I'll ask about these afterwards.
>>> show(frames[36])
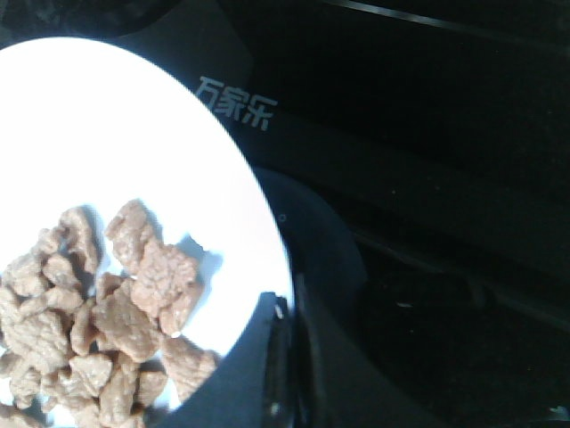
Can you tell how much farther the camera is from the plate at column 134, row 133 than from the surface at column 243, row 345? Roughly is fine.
49 mm.
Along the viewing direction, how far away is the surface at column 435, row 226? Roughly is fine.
172 mm.
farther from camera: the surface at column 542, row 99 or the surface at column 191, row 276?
The surface at column 542, row 99.
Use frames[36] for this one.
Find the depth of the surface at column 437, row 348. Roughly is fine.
163 mm.
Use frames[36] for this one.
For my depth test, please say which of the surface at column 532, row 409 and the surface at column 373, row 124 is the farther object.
The surface at column 373, row 124.
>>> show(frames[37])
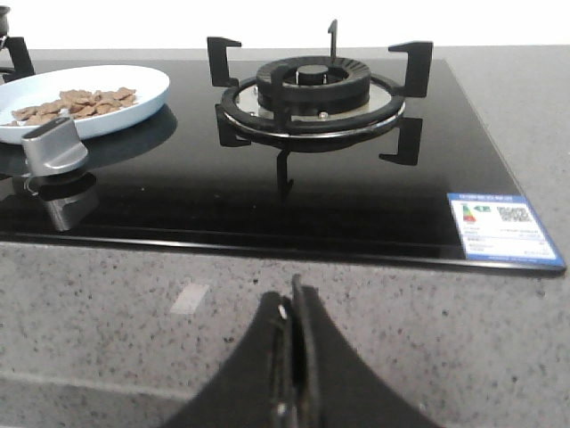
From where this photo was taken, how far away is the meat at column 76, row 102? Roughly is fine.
421 mm.
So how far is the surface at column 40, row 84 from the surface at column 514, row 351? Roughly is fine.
502 mm.
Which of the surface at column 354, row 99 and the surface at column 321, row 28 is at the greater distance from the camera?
The surface at column 321, row 28.
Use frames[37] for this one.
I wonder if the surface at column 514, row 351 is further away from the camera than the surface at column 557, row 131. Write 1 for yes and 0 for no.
0
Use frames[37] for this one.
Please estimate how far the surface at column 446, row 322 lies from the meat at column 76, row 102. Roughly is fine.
381 mm.
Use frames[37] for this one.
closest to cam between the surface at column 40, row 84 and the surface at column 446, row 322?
The surface at column 446, row 322.
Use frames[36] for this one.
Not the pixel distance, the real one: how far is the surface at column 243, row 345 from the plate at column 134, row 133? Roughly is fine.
78 mm.
